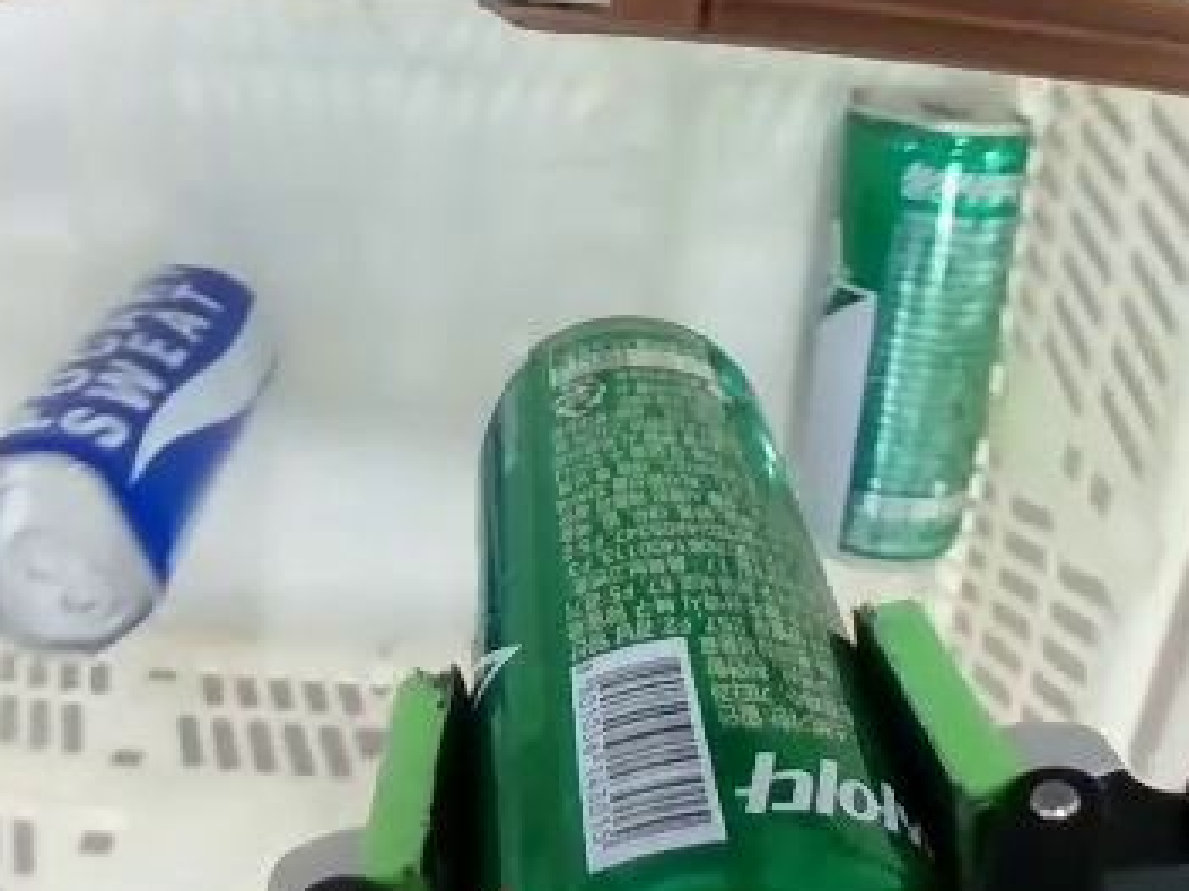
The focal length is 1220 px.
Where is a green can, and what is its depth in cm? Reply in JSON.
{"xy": [929, 204], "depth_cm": 31.7}
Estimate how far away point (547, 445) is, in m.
0.159
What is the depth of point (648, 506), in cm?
14.3
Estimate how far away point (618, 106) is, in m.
0.340
